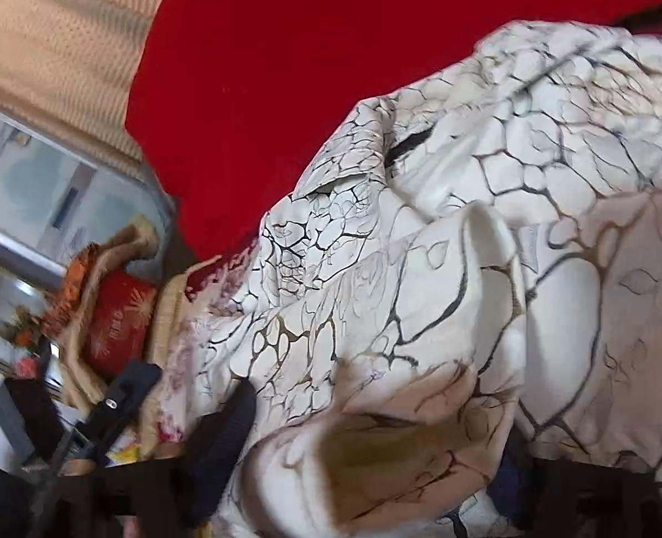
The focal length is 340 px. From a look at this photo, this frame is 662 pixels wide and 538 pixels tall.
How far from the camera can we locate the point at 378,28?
28.6 cm

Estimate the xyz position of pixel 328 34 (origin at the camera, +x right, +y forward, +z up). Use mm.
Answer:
(-6, 325, 269)

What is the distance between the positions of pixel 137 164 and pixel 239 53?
100.0 centimetres

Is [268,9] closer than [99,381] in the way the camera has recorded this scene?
Yes

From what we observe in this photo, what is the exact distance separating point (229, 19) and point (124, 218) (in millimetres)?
1084

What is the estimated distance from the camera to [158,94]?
580 millimetres

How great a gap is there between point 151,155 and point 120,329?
491 mm

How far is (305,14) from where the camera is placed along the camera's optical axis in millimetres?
325

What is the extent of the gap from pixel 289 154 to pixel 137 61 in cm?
76.7

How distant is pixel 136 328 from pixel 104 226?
1.860ft

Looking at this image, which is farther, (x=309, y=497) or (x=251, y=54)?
(x=251, y=54)

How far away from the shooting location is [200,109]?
1.742ft

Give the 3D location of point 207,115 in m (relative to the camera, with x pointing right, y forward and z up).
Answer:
(-0.215, 0.525, 0.267)

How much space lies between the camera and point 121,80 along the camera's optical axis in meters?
0.825

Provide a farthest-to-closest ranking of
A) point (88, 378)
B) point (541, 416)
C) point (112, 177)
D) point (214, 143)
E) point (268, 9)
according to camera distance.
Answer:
point (112, 177)
point (88, 378)
point (214, 143)
point (268, 9)
point (541, 416)

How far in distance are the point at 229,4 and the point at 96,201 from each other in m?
1.119

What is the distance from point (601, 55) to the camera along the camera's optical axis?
9.9 cm

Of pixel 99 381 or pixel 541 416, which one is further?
pixel 99 381

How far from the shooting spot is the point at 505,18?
0.208m

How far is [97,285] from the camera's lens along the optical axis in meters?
0.834

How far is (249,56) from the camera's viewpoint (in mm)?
411

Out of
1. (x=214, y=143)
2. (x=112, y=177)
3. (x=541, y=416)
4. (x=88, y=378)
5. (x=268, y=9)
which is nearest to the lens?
(x=541, y=416)

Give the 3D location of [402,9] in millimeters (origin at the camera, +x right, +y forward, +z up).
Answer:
(65, 259, 256)
